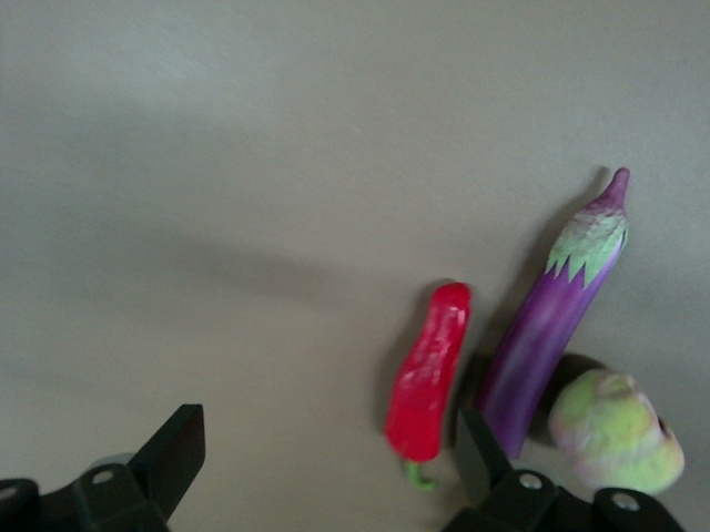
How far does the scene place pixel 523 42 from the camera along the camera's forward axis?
264 millimetres

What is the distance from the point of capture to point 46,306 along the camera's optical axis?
0.337 meters

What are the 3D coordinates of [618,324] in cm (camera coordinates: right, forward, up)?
(18.5, 30.4, -3.8)

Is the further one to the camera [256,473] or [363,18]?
[256,473]

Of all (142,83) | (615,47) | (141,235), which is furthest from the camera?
(141,235)

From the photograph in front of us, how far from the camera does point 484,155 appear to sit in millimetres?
283

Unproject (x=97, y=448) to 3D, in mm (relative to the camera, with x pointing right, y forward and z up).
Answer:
(-226, 368, -154)

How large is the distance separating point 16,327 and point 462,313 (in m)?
0.350

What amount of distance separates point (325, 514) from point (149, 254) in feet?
0.855

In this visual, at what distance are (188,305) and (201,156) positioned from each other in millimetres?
112

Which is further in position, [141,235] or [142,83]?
[141,235]

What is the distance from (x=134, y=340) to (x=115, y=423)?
0.082 metres

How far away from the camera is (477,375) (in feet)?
1.062

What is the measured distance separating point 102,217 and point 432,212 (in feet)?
0.788

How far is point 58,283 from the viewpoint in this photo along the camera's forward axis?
0.331m

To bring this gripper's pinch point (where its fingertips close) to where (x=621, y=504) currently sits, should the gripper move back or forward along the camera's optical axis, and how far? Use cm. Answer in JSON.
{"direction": "back", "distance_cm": 7.0}

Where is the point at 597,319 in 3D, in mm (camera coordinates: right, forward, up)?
(170, 305, -35)

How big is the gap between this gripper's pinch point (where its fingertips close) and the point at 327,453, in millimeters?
207

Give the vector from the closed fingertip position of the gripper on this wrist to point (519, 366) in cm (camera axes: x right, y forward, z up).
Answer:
(11.7, 11.8, -0.1)

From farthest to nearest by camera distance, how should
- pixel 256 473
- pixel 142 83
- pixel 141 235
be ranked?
pixel 256 473 → pixel 141 235 → pixel 142 83

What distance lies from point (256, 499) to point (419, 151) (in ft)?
1.038

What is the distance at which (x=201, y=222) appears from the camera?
31.0 cm

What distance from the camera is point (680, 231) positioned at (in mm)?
285

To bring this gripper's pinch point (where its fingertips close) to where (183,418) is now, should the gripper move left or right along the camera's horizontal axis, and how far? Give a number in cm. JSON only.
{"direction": "left", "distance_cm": 4.5}

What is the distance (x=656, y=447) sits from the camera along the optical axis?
0.816ft

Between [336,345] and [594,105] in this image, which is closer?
[594,105]

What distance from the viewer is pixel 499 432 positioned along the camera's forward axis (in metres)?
0.294
